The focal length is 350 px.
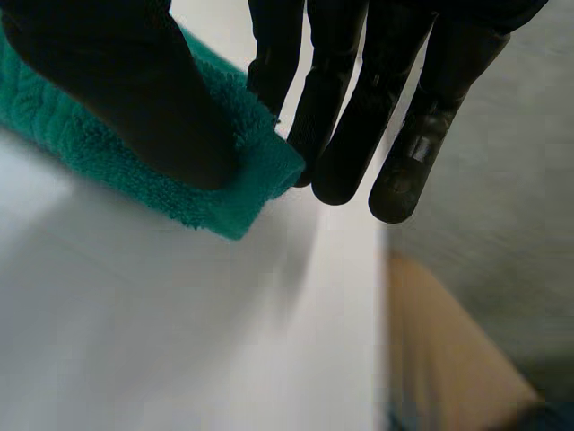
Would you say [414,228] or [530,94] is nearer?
[530,94]

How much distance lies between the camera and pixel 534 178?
626 millimetres

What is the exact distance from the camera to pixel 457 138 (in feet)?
2.026

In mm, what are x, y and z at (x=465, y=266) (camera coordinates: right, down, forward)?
(403, 119, 778)

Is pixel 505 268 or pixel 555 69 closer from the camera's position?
pixel 555 69

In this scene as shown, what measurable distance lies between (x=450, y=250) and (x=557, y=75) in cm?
37.6

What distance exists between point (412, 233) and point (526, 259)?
24.1 centimetres

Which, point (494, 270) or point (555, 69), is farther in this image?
point (494, 270)

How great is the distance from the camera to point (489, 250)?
741mm

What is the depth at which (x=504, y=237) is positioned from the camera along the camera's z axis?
715 millimetres

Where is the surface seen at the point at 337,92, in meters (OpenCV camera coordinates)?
(0.021, -0.048, 0.140)

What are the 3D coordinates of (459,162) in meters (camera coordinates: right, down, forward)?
(0.321, -0.092, 0.641)

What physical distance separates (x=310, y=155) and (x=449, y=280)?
2.603 ft

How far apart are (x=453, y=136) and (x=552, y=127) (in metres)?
0.147

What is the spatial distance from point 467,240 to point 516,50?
37.2 cm

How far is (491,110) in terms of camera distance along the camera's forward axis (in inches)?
22.71

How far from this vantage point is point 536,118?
1.859 ft

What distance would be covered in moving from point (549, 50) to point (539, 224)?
32.7 cm

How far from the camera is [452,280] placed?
815 mm

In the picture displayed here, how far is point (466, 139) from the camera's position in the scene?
61.4 cm

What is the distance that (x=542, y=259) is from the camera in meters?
0.722
